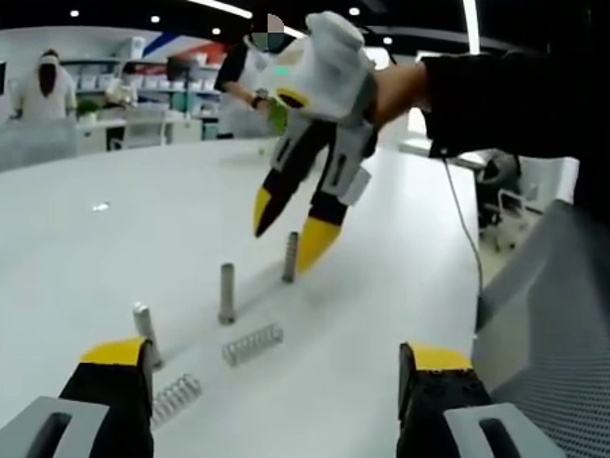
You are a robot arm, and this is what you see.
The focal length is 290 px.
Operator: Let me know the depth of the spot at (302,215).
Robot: The spot at (302,215) appears at a camera distance of 0.528 m.
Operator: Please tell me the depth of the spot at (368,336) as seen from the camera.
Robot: The range from the camera to the spot at (368,336) is 0.256 m.
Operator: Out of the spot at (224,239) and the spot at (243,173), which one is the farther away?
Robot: Ranking the spot at (224,239) and the spot at (243,173) by depth, the farther comes out as the spot at (243,173).
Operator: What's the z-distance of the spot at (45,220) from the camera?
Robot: The camera sees the spot at (45,220) at a depth of 0.341 m.
